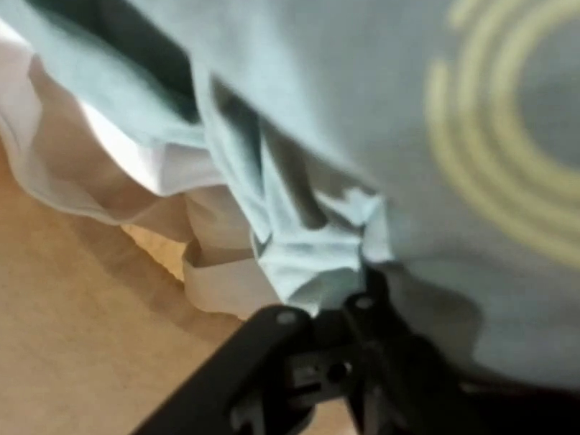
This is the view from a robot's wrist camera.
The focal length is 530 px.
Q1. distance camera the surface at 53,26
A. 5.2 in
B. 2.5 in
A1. A

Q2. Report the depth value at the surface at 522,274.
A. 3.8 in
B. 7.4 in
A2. A

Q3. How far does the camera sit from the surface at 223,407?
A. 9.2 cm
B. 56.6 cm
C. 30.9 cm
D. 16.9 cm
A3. A

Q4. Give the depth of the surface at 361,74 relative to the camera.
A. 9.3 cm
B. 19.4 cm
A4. A

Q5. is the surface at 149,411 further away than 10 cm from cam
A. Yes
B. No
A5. A

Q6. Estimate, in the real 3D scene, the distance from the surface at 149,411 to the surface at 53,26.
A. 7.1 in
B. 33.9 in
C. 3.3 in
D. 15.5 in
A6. A

